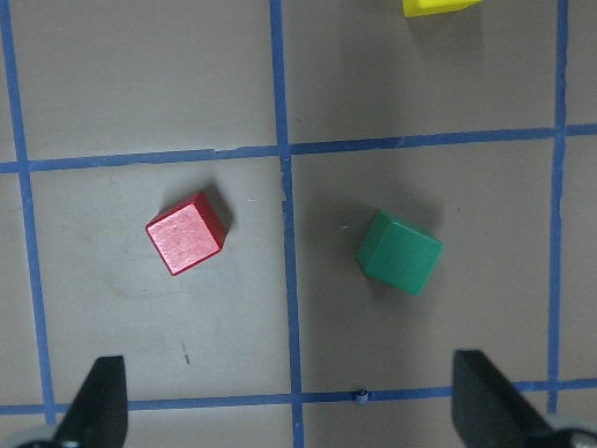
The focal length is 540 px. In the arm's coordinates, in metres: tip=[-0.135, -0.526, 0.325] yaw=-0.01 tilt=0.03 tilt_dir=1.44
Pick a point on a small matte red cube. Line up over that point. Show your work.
Small matte red cube: at (187, 233)
Where the gripper would land: (258, 208)
Error right in the image ≈ -0.059 m
Error up in the image ≈ -0.013 m
Image right, in the arm's axes = (cos(yaw), sin(yaw)) = (cos(-0.01), sin(-0.01)) = (1.000, -0.010)
Image up, in the arm's axes = (-sin(yaw), cos(yaw)) = (0.010, 1.000)
Move = error right * image right + error up * image up = -0.059 * (1.000, -0.010) + (-0.013) * (0.010, 1.000) = (-0.059, -0.012) m
Target = tip + move = (-0.135, -0.526) + (-0.059, -0.012) = (-0.194, -0.538) m
Distance to move = sqrt((-0.059)^2 + (-0.012)^2) = 0.060 m
Already lined up (within 0.02 m)? 0.060 >= 0.02, so no
